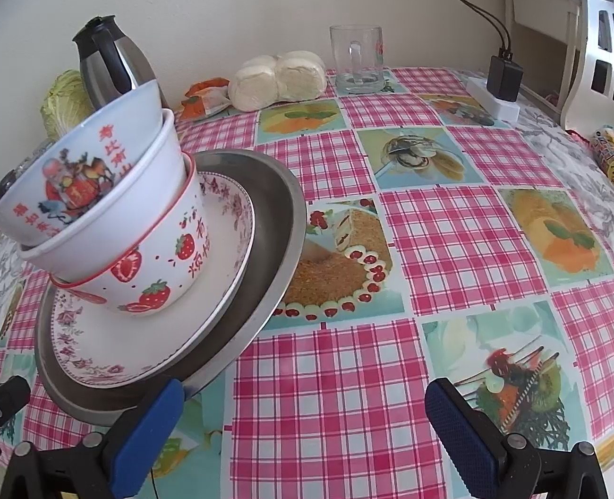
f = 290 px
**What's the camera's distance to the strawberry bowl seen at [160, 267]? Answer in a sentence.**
Measured from the camera, the strawberry bowl seen at [160, 267] is 0.134 m away.

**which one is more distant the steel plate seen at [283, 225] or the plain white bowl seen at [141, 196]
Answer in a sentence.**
Comparing the plain white bowl seen at [141, 196] and the steel plate seen at [283, 225], the more distant object is the steel plate.

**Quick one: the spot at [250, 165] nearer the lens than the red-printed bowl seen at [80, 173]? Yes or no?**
No

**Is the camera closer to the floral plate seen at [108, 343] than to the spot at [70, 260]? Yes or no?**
No

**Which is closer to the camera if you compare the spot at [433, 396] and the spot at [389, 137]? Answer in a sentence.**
Of the spot at [433, 396] and the spot at [389, 137], nearest the camera position is the spot at [433, 396].

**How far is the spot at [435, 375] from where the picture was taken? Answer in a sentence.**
Judging by eye, the spot at [435, 375] is 0.150 m from the camera.

